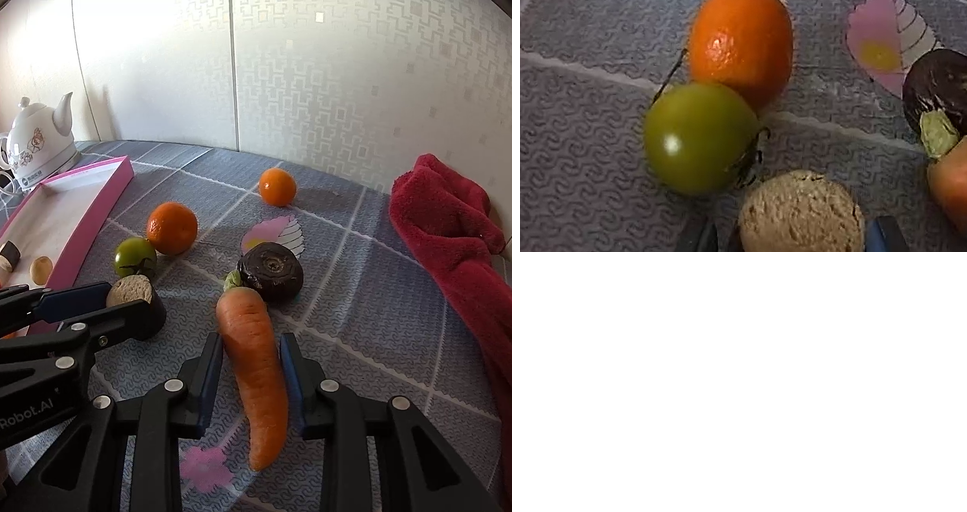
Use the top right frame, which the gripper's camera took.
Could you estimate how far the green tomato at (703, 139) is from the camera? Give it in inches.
About 5.1 in.
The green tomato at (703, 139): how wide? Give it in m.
About 0.033 m.
